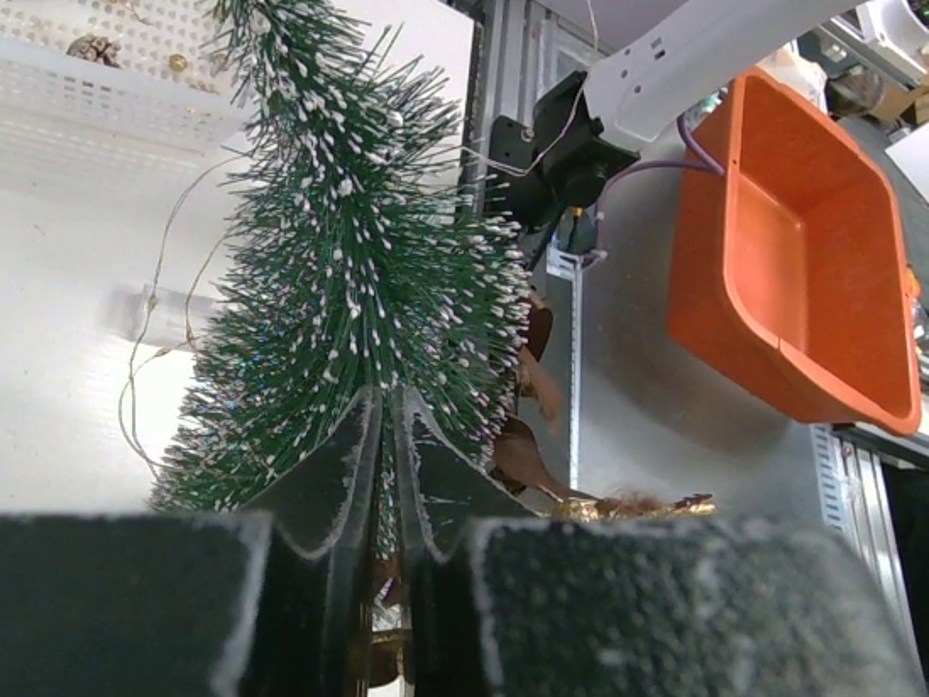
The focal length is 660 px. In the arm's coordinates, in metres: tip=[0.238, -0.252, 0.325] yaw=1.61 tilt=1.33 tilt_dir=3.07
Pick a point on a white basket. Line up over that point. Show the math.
White basket: pixel (17, 66)
Going straight down, the gripper lands at: (173, 541)
Error right in the picture ~ -0.138 m
Error up in the picture ~ 0.257 m
Picture right, in the arm's axes = (cos(yaw), sin(yaw)) = (cos(1.61), sin(1.61)) = (-0.039, 0.999)
Picture up, in the arm's axes = (-sin(yaw), cos(yaw)) = (-0.999, -0.039)
Move = error right * picture right + error up * picture up = -0.138 * (-0.039, 0.999) + 0.257 * (-0.999, -0.039) = (-0.251, -0.148) m
Goal = tip + move = (0.238, -0.252) + (-0.251, -0.148) = (-0.013, -0.400) m
Distance to move = sqrt((-0.251)**2 + (-0.148)**2) = 0.291 m
Lined up to begin with (within 0.02 m)? 0.291 >= 0.02, so no
